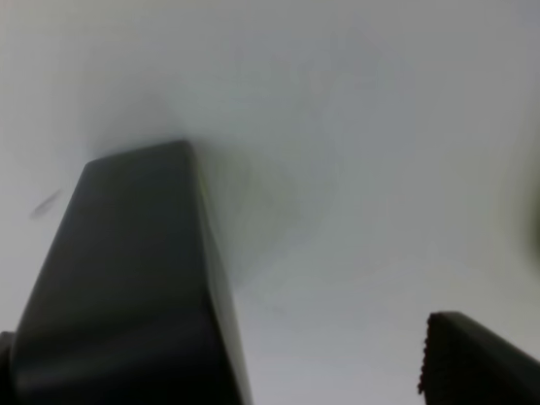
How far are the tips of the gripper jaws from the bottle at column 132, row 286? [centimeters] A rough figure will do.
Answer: 4 centimeters
